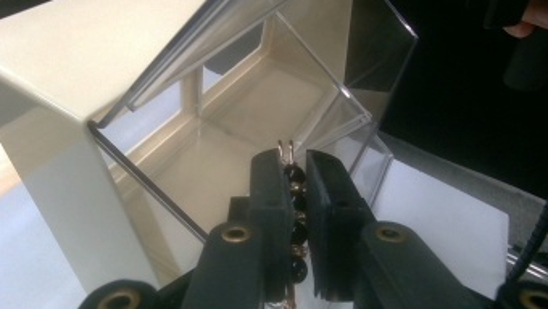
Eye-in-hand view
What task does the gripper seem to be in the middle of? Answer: Moving a beaded pin at a clear bin
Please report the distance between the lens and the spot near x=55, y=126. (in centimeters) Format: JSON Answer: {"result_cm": 11.1}
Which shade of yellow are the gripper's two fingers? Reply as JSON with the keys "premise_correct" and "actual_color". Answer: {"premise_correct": false, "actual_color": "black"}
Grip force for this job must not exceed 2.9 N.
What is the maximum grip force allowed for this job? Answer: The maximum grip force allowed is 2.9 N.
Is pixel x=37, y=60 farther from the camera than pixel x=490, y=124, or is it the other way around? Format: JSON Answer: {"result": "pixel x=490, y=124"}
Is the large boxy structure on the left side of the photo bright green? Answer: No, it's cream.
